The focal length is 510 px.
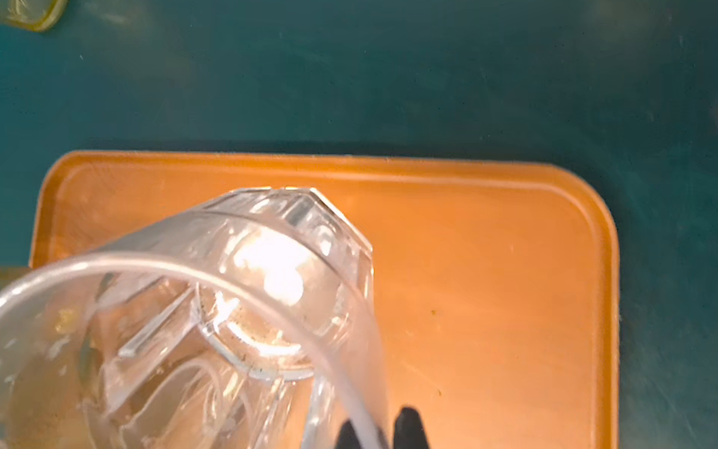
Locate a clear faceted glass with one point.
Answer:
(183, 363)

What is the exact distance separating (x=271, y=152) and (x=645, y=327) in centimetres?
21.8

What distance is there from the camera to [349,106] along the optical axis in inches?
11.70

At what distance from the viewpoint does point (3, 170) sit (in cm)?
41.5

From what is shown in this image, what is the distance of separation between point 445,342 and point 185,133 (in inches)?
8.35

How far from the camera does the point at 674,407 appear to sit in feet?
0.767

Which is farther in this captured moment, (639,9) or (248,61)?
(248,61)

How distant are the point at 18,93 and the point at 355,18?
30.3cm

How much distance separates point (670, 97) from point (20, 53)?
475 mm

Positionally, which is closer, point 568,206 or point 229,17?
point 568,206

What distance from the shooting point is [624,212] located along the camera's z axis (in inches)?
9.51

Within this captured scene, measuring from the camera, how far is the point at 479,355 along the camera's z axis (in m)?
0.263

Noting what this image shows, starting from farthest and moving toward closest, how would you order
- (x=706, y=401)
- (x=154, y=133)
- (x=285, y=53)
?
(x=154, y=133), (x=285, y=53), (x=706, y=401)

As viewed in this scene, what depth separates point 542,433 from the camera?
25.1 centimetres

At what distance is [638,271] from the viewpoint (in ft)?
0.785

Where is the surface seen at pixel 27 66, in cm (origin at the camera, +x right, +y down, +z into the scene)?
(-27.5, -12.5, 41.2)

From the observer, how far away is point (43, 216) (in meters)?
0.376

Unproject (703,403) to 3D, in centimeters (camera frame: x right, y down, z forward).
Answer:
(14.8, 7.0, 23.0)
